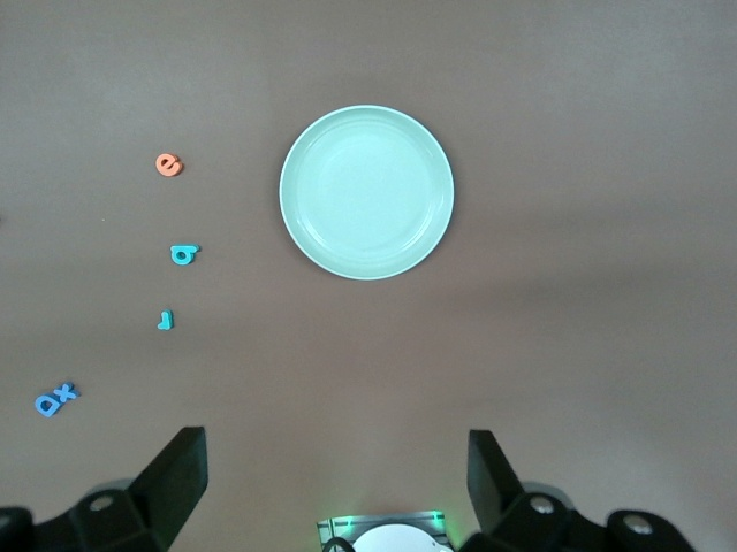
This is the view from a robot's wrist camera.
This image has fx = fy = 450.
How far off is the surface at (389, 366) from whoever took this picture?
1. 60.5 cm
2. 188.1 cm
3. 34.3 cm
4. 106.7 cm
1.

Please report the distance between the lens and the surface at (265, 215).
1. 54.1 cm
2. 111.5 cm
1.

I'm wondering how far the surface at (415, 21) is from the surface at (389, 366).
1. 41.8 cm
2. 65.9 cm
1.

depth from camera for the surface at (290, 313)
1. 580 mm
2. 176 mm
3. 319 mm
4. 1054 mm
1.

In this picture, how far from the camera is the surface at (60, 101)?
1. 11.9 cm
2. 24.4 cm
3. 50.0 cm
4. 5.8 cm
3.

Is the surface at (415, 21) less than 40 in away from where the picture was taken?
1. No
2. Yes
2.

